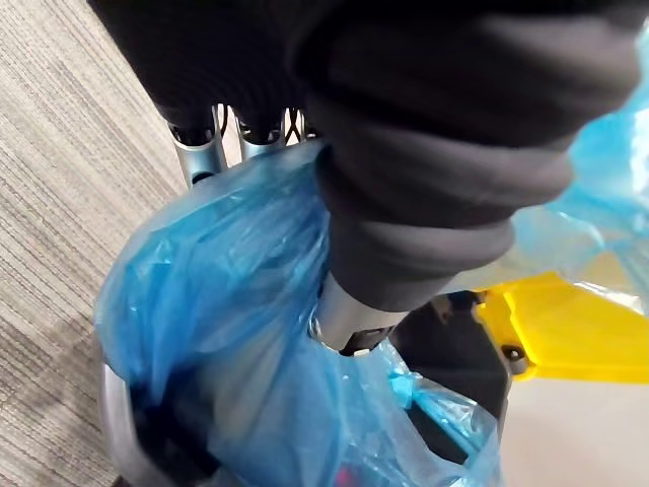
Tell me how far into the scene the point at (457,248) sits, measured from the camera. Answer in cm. 6.8 centimeters from the camera.
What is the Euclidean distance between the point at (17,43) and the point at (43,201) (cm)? Approximately 23.6 centimeters.
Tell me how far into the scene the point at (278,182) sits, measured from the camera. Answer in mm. Estimated at 111 millimeters.
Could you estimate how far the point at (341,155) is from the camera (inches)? Roughly 2.4 inches from the viewpoint.
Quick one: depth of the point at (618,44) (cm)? 3.9 centimeters, roughly.
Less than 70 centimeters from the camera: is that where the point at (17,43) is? Yes.
